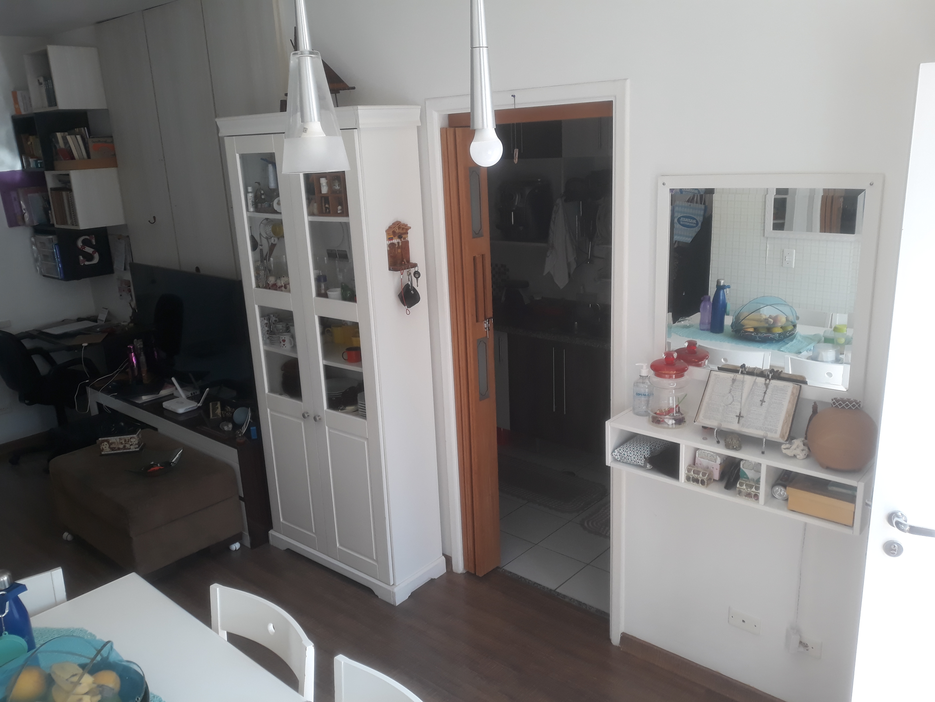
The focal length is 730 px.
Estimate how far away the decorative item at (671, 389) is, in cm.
244.6
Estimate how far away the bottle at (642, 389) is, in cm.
254.7
